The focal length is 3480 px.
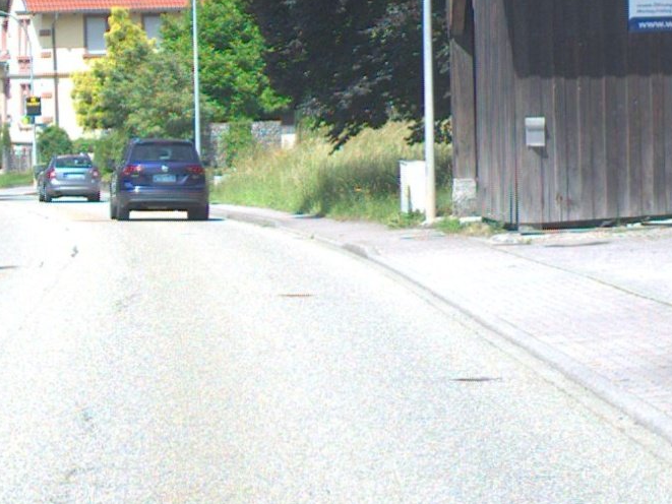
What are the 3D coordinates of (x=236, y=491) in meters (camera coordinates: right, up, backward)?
(-0.43, -1.02, -15.04)

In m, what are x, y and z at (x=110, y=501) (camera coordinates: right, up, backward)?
(-0.95, -1.04, -14.65)

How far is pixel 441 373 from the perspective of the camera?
22.3 metres

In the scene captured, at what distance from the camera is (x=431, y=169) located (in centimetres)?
6166

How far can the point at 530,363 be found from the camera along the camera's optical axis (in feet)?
76.7

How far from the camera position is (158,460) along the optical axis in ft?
53.7

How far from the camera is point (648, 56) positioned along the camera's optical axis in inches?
1739

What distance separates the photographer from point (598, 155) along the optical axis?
44220 millimetres

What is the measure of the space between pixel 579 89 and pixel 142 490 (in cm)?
2960

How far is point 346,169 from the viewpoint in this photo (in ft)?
223

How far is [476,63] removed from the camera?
57.5 m

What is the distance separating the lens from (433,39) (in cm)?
5772

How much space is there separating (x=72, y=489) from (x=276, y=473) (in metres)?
1.12

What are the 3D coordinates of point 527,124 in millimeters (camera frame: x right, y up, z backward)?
(2526, 1674, -46151)
